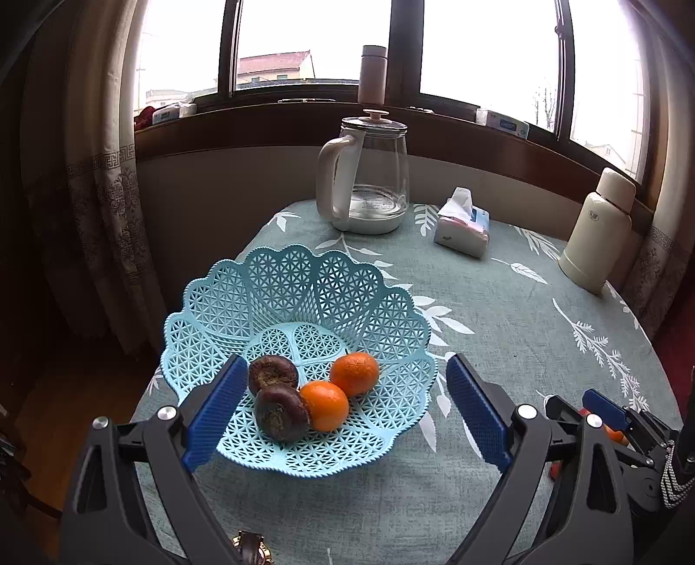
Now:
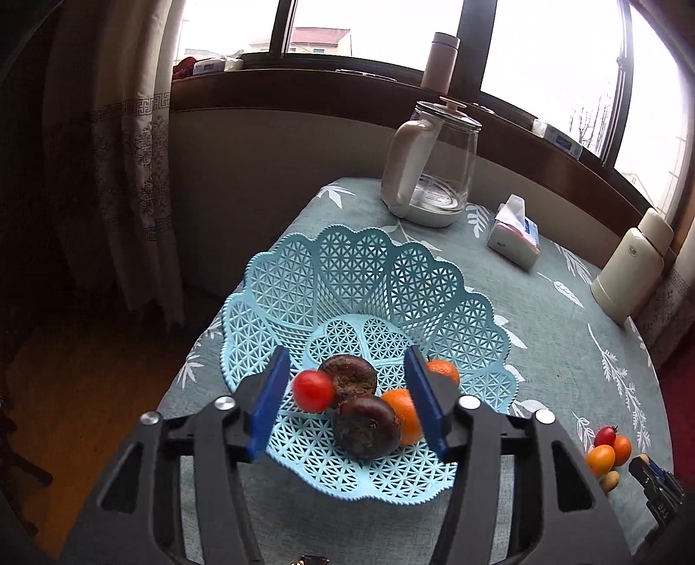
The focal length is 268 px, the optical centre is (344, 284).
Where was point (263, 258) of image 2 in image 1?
[198, 283]
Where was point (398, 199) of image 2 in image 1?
[334, 213]
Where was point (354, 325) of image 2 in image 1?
[286, 332]
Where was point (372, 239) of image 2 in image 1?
[294, 254]
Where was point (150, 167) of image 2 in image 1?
[125, 216]
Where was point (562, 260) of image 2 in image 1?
[523, 241]
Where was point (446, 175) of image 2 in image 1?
[383, 182]
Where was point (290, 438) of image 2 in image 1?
hidden
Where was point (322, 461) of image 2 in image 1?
[244, 441]
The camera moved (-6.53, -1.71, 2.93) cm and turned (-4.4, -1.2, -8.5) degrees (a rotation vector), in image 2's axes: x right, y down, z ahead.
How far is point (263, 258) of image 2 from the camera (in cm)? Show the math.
Match in image 1: (198, 283)
Lens distortion: too large to triangulate
Depth by eye ≈ 18.5 cm
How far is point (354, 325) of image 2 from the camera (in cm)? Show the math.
Match in image 1: (286, 332)
Lens distortion: small
Without the rotation = (286, 332) rotated by (4.4, 1.2, 8.5) degrees = (288, 302)
Disparity in x = 288 - 354 = -66 px
Pixels from centre = 288 - 344 = -56 px
Depth = (focal length × move right - pixels from centre × move ahead) / disparity = (268 × (-6.53) - (-56) × 2.93) / (-66) = (-1750.04 - (-164.08)) / (-66) = -1585.96 / (-66) = 24.0 cm
